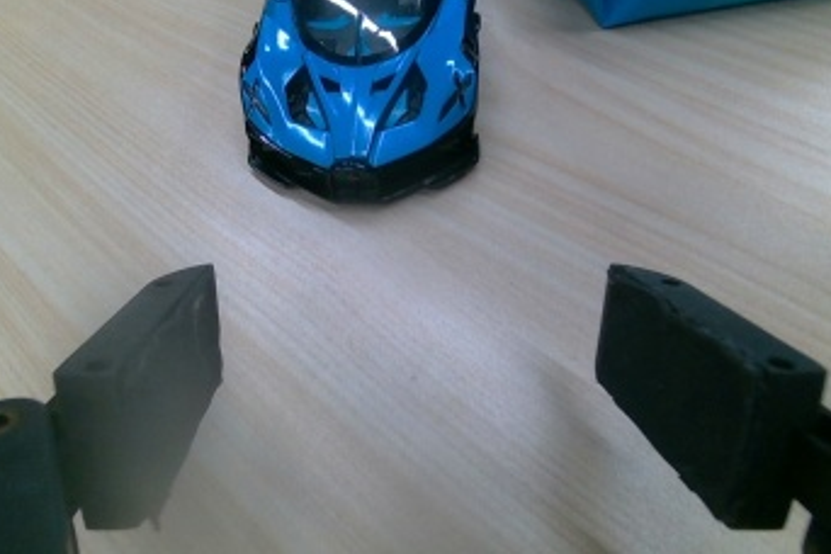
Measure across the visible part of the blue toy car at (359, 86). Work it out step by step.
Real span ≈ 6.3 cm
Endpoints: (241, 86), (477, 86)
Span in pixels = 477 − 241 = 236 px
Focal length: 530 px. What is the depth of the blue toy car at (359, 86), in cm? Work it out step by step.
Distance = focal length × real span / span in pixels = 530 × 6.3 / 236 = 14.1 cm
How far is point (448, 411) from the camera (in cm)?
11.9
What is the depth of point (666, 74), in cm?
16.1
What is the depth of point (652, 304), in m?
0.080
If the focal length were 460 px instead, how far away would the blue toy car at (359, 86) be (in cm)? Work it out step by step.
Distance = focal length × real span / span in pixels = 460 × 6.3 / 236 = 12.3 cm
